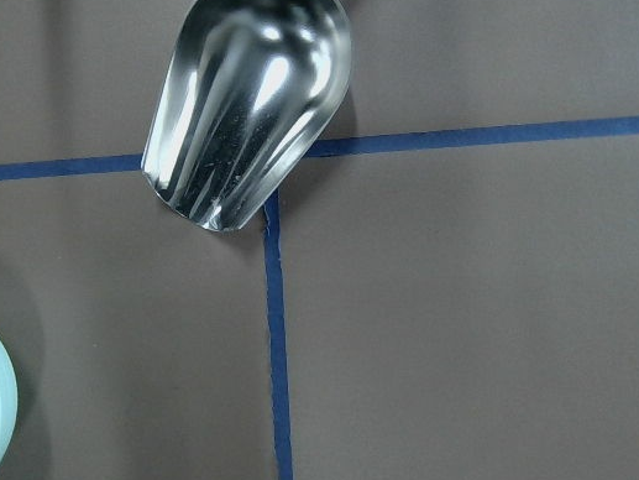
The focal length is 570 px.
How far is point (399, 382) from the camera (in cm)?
33.0
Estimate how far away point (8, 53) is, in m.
0.36
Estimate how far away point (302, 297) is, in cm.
33.8
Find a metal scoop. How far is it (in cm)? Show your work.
Position in the image: (247, 90)
Edge pixels: (171, 54), (338, 105)
Apparent size = sqrt((338 - 171)^2 + (105 - 54)^2) = 175 px
Actual size: about 9.6 cm
Distance = focal length * actual size / apparent size = 570 * 9.6 / 175 = 31.3 cm
